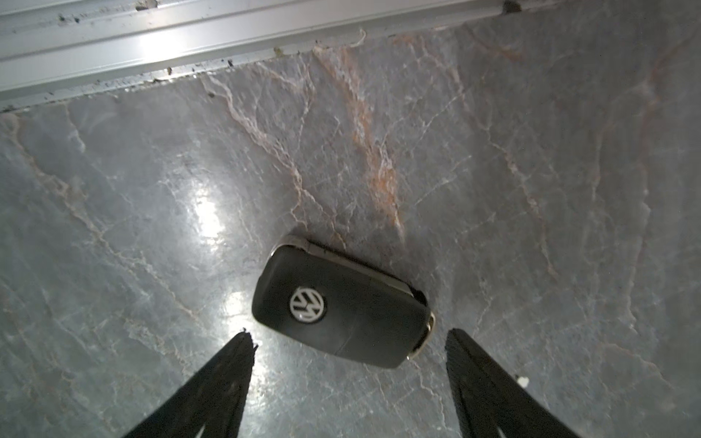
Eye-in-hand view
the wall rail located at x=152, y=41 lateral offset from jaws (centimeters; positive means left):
+6.9
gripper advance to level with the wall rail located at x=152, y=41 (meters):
0.039
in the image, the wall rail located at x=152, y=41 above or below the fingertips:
above
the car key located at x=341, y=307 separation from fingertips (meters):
0.020
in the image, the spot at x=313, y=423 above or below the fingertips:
below
